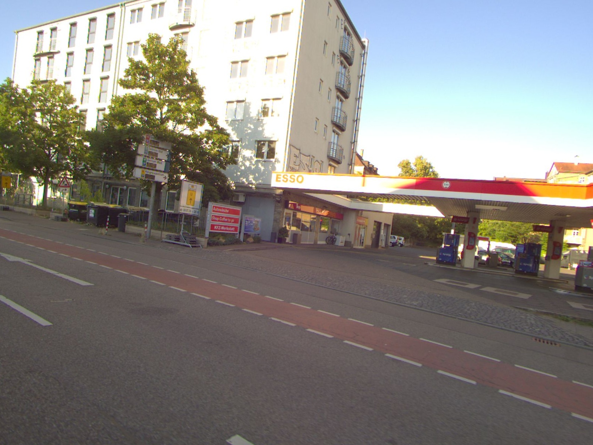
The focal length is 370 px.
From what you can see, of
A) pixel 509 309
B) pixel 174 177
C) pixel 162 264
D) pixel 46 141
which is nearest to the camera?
pixel 509 309

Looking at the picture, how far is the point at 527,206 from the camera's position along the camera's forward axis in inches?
702

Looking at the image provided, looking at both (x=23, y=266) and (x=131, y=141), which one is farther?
(x=131, y=141)

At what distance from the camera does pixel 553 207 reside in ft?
56.6

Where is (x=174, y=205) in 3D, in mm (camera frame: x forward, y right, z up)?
(28707, -9707, 1281)

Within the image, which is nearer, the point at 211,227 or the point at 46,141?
the point at 211,227

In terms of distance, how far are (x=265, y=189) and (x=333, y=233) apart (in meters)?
12.2

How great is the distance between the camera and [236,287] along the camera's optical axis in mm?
9090

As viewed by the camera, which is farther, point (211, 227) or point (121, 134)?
point (121, 134)

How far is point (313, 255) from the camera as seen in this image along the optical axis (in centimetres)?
2081

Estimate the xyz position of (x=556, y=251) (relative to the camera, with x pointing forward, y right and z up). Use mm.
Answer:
(22720, 15769, -1723)

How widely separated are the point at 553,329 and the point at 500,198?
965cm

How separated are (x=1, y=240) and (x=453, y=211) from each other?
23.8 meters

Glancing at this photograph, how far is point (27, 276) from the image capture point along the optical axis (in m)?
6.96

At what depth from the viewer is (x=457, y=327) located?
8041 millimetres

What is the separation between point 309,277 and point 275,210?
39.7 ft

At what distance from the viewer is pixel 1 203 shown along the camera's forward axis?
97.5 ft

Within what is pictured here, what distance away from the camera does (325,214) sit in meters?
30.3

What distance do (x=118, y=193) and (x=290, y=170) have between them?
16530 millimetres

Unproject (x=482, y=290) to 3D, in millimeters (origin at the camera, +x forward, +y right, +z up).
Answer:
(14385, 7210, -2538)

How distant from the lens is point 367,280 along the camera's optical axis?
1322 centimetres

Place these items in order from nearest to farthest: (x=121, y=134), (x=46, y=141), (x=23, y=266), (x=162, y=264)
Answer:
(x=23, y=266) → (x=162, y=264) → (x=121, y=134) → (x=46, y=141)

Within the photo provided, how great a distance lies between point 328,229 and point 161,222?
14.7 m
